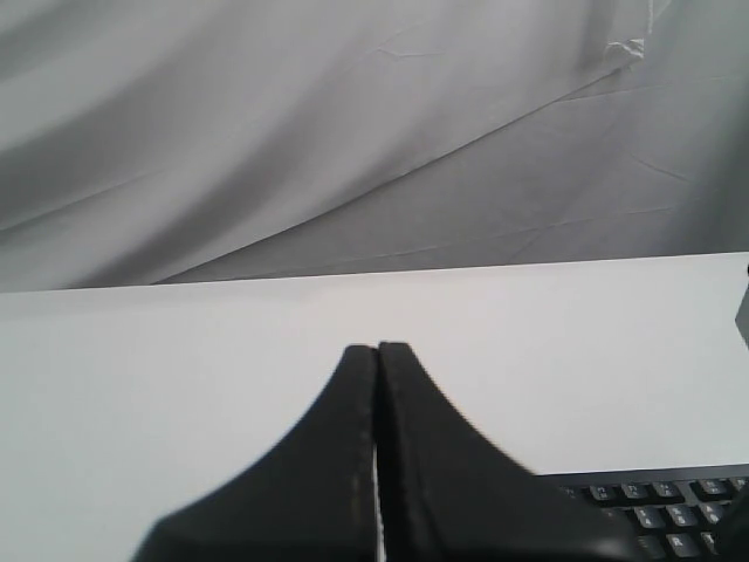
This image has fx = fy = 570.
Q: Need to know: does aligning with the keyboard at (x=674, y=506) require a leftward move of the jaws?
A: Nope
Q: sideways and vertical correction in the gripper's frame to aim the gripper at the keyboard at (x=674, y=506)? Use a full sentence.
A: The alignment correction needed for the keyboard at (x=674, y=506) in gripper coordinates is 11.5 cm right and 9.8 cm down.
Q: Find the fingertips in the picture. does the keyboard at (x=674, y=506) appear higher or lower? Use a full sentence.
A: In the picture, the keyboard at (x=674, y=506) appears lower than the fingertips.
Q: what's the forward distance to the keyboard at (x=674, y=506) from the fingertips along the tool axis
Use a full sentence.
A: The keyboard at (x=674, y=506) lies ahead of the gripper tips, along the gripper axis, by 7.6 cm.
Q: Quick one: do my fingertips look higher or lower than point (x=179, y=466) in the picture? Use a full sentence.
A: The fingertips are higher in the picture.
